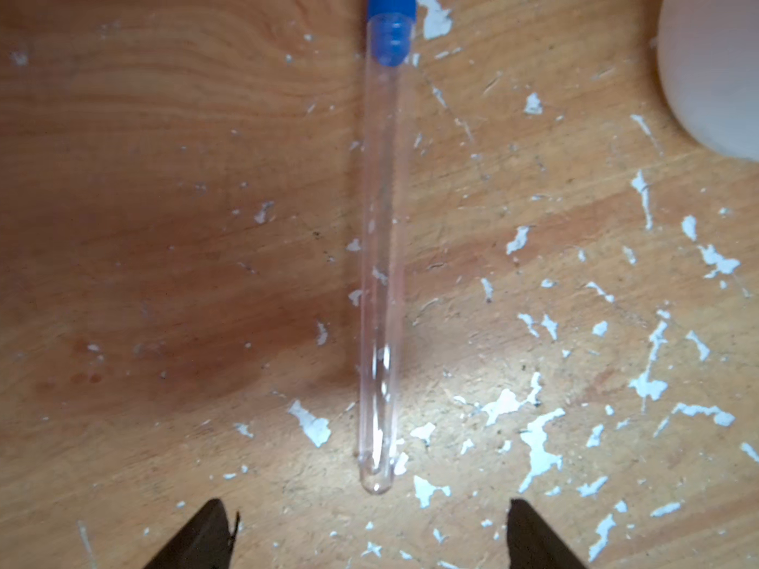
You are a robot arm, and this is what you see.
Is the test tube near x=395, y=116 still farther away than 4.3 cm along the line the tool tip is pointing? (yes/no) yes
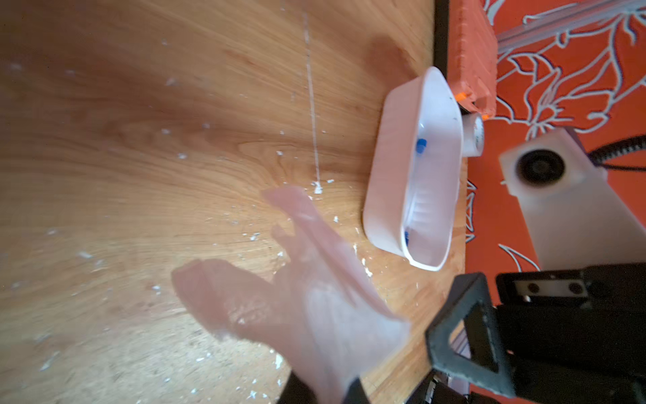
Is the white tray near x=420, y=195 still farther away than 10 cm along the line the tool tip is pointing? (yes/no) yes
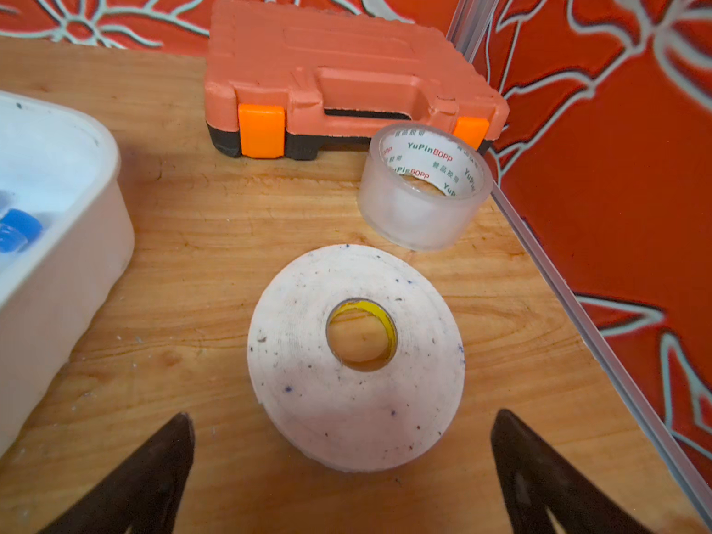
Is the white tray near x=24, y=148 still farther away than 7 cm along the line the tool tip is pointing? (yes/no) yes
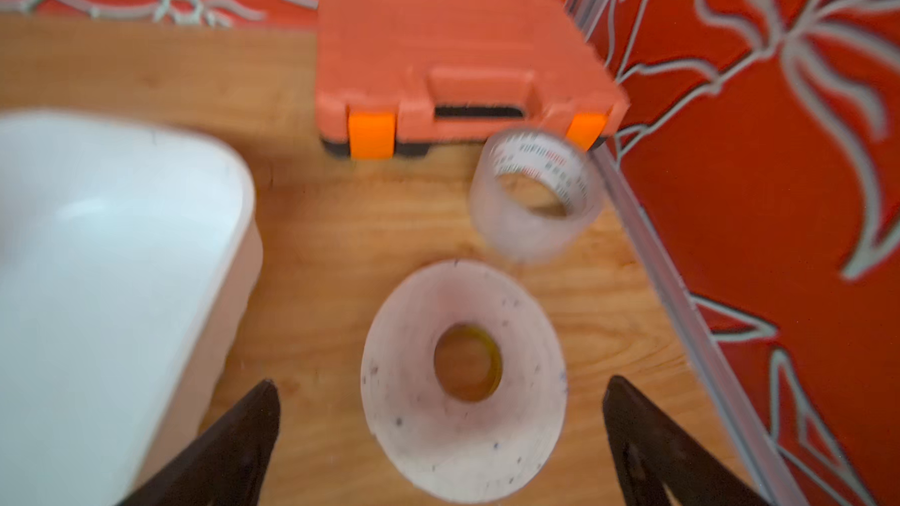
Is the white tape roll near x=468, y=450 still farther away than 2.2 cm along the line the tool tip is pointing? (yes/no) yes
